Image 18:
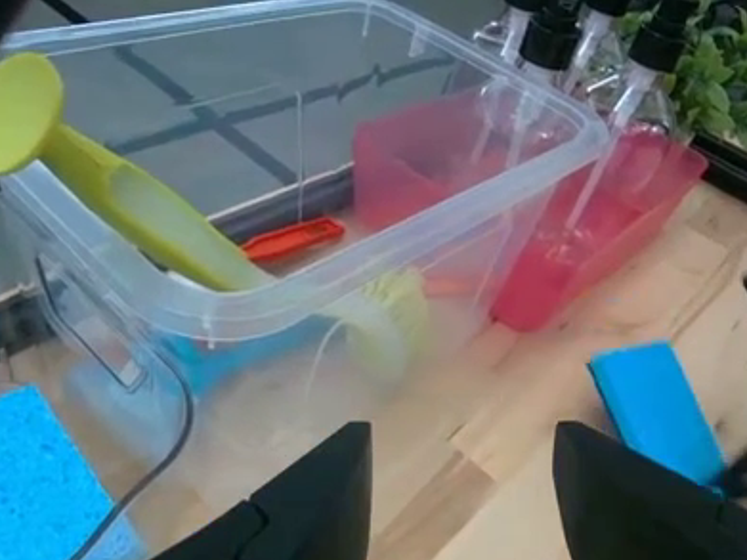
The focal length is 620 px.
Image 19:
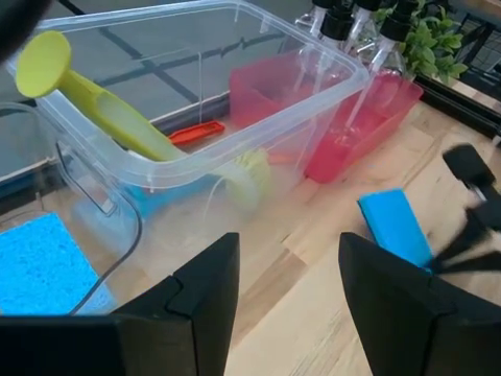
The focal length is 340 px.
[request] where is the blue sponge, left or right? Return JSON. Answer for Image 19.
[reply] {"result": "left"}
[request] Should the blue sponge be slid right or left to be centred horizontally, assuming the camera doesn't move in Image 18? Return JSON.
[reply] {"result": "right"}
